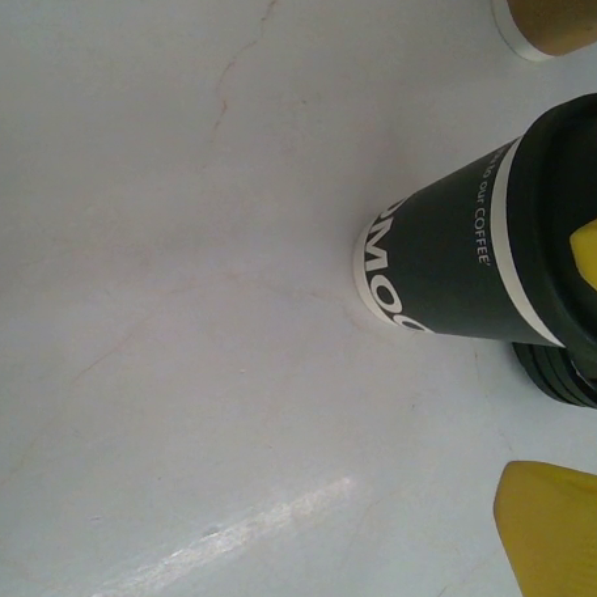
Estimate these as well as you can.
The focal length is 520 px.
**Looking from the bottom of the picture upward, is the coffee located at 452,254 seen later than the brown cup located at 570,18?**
no

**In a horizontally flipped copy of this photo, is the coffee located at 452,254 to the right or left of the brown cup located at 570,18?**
right

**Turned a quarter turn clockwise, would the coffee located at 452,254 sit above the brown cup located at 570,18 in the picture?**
yes

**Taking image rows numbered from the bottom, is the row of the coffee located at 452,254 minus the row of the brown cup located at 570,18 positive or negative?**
negative

